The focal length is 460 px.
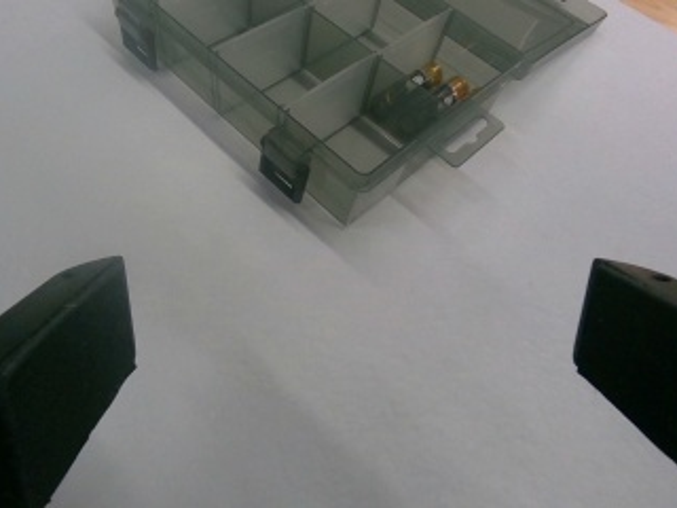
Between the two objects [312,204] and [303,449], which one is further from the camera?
[312,204]

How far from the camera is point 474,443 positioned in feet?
0.611

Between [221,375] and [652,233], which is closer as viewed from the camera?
[221,375]

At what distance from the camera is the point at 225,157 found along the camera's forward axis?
234mm

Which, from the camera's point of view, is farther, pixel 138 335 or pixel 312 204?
pixel 312 204

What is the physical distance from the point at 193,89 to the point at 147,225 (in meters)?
0.088

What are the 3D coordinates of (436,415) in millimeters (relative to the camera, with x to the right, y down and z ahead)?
(39, 65, 189)

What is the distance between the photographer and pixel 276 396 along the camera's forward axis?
181 millimetres

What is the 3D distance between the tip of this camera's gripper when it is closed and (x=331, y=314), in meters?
0.092

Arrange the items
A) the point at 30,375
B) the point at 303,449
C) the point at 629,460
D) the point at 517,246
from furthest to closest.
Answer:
the point at 517,246
the point at 629,460
the point at 303,449
the point at 30,375

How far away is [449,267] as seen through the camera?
0.735 feet

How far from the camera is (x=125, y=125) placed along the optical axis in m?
0.233

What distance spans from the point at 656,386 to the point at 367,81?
0.197 m

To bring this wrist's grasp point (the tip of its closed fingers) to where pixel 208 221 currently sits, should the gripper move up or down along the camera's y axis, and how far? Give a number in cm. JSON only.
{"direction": "up", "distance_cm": 2.2}

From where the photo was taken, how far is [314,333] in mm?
196

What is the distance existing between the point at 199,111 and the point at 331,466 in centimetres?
18.9

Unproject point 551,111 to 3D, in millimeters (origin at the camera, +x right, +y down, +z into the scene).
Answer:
(130, -88, 290)

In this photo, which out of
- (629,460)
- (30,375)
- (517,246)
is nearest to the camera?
(30,375)

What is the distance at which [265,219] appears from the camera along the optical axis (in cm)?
22.0

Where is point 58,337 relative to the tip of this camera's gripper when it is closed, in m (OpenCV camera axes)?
(-0.042, 0.006, -0.049)

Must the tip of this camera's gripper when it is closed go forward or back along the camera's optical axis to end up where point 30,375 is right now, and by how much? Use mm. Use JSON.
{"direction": "back", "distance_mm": 54}

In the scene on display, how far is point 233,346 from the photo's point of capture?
188mm

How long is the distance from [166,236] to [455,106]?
0.147 m

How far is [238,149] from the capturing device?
237mm

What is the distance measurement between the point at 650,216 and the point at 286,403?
0.727 feet

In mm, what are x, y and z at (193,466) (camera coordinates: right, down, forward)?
(-53, 77, 164)

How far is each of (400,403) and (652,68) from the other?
300mm
